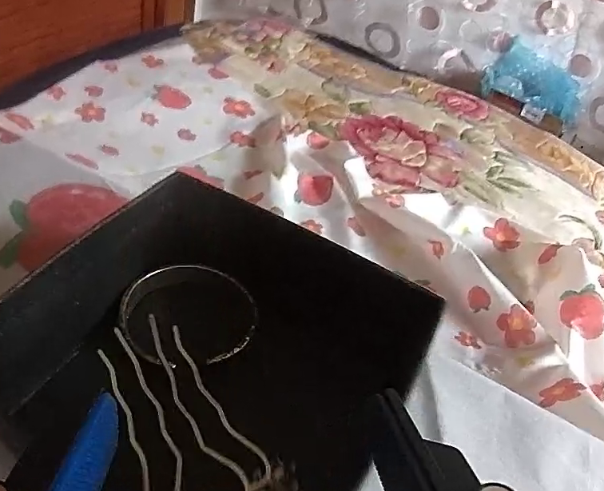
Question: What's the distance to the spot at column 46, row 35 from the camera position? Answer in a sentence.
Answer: The spot at column 46, row 35 sits 88.0 centimeters from the camera.

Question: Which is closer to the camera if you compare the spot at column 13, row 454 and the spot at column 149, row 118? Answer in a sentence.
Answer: Comparing the spot at column 13, row 454 with the spot at column 149, row 118, the nearer to the camera is the spot at column 13, row 454.

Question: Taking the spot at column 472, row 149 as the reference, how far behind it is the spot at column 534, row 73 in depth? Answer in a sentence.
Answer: The spot at column 534, row 73 is farther from the camera than the spot at column 472, row 149 by 59.6 centimeters.

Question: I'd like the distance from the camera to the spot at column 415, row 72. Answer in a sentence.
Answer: From the viewpoint of this photo, the spot at column 415, row 72 is 187.9 centimeters away.

